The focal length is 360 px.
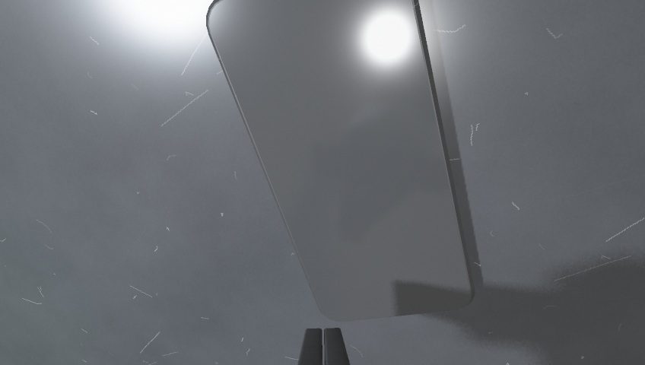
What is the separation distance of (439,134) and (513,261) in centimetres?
6.7

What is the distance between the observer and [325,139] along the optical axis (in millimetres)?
131

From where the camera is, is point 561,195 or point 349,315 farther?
point 349,315

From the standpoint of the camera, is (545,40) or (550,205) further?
(550,205)

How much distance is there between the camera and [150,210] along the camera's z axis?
17.0 centimetres

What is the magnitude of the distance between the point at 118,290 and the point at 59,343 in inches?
3.01

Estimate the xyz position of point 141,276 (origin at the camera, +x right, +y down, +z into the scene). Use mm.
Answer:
(-96, 50, 190)

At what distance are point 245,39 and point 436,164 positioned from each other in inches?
3.10

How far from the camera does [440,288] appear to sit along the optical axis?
0.490 ft

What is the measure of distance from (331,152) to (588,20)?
8.9cm

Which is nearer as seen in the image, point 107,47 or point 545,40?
point 545,40

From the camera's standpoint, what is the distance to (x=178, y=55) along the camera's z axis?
0.446 feet

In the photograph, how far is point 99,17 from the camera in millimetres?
135

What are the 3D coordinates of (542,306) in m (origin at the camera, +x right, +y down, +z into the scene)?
(0.094, 0.053, 0.154)

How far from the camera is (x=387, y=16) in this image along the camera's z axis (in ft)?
0.36

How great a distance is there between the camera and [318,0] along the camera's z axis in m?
0.11

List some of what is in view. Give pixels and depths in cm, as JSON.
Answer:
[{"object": "phone", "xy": [351, 148], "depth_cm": 13.1}]

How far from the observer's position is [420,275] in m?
0.15
